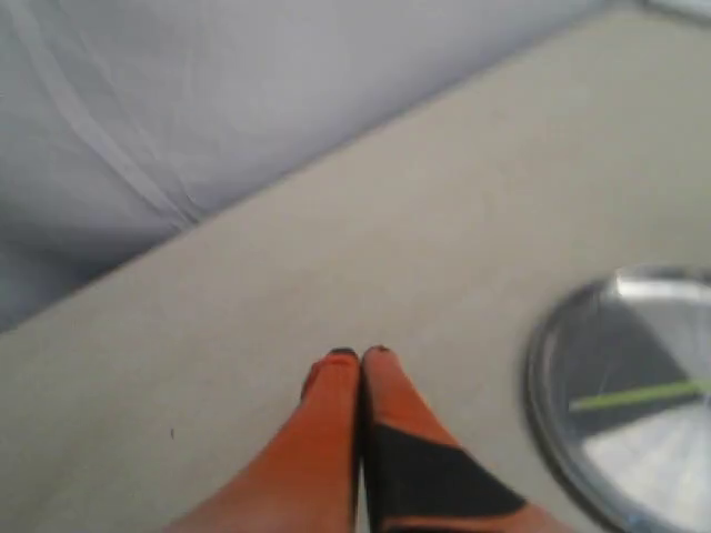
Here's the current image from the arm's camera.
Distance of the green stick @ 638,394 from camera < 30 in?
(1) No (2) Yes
2
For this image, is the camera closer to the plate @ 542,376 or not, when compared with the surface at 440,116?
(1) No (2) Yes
2
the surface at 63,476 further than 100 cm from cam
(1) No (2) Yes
1
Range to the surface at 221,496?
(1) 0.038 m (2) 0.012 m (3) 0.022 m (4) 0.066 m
4
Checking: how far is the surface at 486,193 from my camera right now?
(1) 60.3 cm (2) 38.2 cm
1
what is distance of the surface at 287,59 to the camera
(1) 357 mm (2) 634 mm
2
